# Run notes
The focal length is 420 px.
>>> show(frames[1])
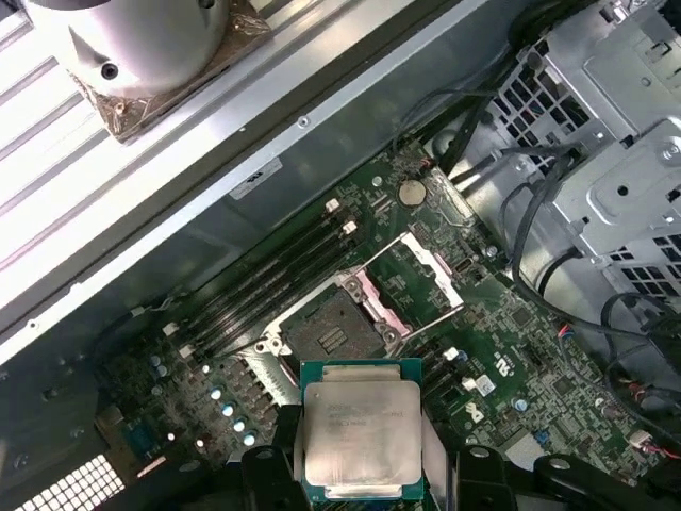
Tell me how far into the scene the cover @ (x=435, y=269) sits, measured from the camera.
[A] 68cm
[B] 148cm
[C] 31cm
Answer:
C
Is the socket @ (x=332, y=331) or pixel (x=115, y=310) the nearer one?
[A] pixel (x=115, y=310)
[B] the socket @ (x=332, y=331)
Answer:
A
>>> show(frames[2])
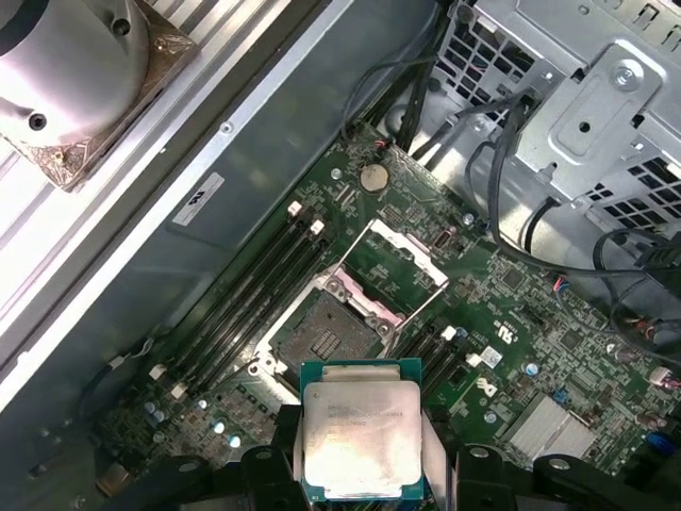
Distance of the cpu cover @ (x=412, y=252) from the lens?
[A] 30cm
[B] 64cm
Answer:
A
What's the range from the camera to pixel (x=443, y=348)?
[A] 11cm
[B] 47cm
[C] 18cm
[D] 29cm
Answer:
D
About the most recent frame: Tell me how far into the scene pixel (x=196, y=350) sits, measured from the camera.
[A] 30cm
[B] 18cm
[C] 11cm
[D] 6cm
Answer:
A
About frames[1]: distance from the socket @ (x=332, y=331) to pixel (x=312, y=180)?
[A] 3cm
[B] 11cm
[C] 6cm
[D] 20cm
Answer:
B
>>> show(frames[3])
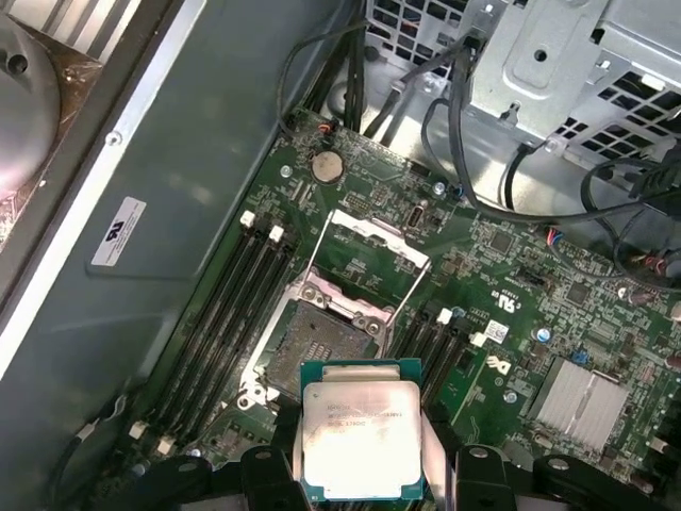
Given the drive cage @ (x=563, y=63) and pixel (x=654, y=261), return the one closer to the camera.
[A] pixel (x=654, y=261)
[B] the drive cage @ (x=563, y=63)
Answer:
B
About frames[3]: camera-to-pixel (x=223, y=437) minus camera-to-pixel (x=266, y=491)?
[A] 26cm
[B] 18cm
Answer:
B
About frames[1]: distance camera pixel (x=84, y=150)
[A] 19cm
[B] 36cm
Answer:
B
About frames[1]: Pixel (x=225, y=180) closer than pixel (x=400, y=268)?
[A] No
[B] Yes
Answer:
B
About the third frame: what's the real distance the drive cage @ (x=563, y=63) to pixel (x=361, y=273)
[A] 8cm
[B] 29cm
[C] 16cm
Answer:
C
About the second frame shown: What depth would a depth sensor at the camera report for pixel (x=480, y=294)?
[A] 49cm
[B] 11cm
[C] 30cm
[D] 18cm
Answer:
C
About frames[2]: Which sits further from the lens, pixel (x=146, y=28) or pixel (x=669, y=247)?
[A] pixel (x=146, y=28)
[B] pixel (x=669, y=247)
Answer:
A
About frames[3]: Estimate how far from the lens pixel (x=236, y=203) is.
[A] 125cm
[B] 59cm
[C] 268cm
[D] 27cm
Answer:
D
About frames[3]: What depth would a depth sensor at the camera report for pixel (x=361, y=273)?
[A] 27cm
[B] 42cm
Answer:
A
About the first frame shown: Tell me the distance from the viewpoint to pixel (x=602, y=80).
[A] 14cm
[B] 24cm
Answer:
B
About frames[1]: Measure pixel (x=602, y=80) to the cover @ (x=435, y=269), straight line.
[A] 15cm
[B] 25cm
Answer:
A
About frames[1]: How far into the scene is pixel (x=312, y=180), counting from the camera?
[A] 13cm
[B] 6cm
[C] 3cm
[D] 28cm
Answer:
D
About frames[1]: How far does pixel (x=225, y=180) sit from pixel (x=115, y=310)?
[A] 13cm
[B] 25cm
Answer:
A
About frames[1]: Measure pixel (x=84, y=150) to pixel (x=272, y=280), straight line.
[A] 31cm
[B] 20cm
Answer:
B
